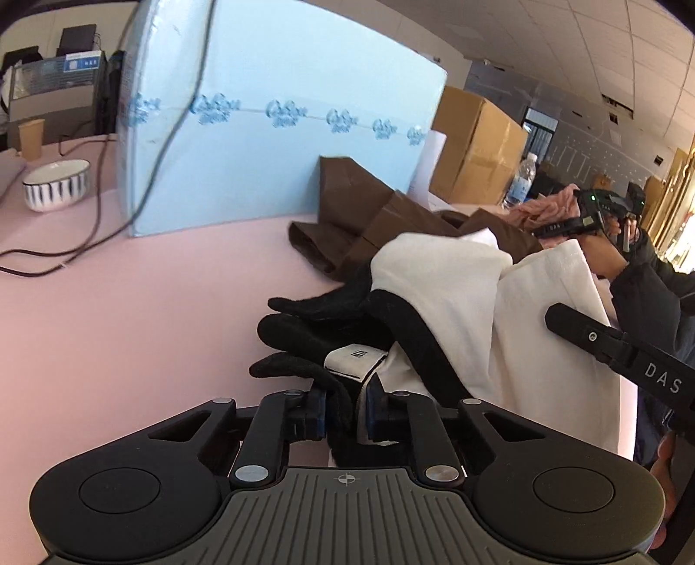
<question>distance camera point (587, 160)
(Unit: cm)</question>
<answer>Close to 425.8 cm.</answer>
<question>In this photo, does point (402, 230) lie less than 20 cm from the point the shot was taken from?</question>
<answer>No.</answer>
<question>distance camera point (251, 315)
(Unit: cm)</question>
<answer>25.7 cm, roughly.</answer>
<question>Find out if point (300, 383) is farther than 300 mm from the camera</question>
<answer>No.</answer>
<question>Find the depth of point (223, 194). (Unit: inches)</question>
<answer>Roughly 13.5 in from the viewpoint.</answer>
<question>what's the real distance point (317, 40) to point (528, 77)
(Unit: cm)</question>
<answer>roughly 647.2 cm</answer>
